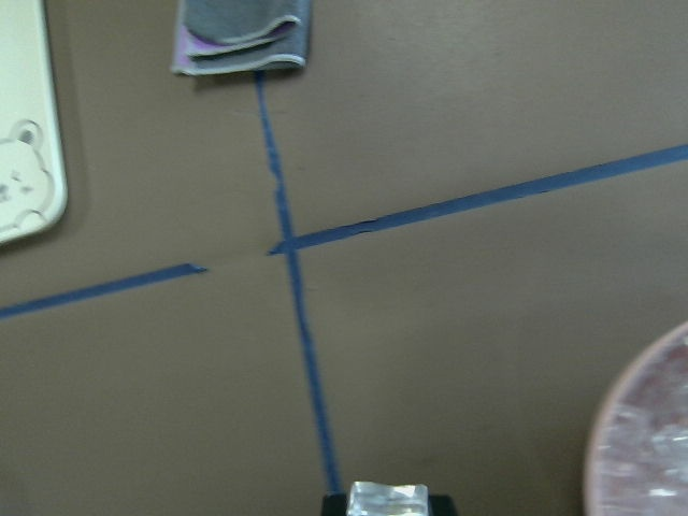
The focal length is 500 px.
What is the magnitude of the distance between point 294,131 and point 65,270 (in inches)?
9.94

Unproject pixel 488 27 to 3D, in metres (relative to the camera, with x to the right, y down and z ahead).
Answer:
(0.106, -0.169, 0.367)

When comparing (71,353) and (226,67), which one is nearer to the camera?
(226,67)

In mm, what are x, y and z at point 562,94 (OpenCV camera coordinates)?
(152, -114, 348)

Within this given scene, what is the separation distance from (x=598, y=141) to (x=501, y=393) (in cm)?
18.6

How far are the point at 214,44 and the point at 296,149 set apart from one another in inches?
4.64

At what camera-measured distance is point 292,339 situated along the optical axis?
39.2 centimetres

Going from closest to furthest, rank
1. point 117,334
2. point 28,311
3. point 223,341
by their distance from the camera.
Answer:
point 223,341 < point 117,334 < point 28,311

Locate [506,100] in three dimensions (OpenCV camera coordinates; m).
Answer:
(0.117, -0.113, 0.359)

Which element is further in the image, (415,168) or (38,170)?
(38,170)

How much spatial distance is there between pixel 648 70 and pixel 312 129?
242 millimetres

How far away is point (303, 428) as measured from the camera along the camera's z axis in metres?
0.384

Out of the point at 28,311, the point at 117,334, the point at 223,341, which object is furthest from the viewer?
the point at 28,311

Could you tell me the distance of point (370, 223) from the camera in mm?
381

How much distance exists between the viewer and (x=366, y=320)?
37.6cm

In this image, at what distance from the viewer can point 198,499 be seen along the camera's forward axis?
40.7 centimetres

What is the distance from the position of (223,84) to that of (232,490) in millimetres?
338

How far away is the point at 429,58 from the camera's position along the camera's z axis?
378 millimetres

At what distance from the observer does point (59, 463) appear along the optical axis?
1.473 ft

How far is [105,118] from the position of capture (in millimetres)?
461

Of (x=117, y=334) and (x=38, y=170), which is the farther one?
(x=38, y=170)

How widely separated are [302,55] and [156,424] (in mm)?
329

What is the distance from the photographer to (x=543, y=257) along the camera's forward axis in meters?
0.343
